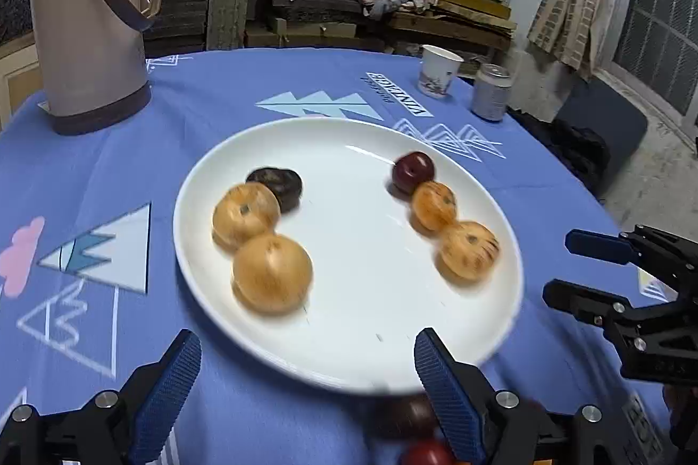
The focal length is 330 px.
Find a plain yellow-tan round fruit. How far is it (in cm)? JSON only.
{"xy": [273, 269], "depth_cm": 17.3}
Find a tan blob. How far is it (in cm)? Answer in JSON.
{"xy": [249, 209], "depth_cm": 20.6}
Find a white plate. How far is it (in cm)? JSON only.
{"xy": [379, 288], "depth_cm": 21.5}
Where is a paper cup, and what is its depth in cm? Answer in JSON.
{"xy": [441, 65], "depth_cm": 45.1}
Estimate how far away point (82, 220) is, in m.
0.234
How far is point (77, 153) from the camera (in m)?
0.300
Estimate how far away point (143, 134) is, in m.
0.329
